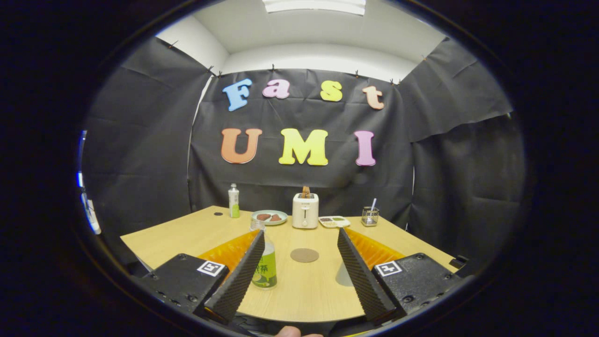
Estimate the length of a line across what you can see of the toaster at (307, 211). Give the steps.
True span ≈ 11.8 cm
Endpoints: (292, 211), (318, 211)
Span in pixels = 318 - 292 = 26 px
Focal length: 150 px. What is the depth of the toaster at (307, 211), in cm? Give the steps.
Depth = focal length * true span / span in pixels = 150 * 11.8 / 26 = 68.1 cm
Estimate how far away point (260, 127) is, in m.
0.972
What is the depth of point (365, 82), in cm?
100.8
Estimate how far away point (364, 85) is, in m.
1.005
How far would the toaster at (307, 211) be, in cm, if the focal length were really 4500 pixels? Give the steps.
Depth = focal length * true span / span in pixels = 4500 * 11.8 / 26 = 2042.3 cm
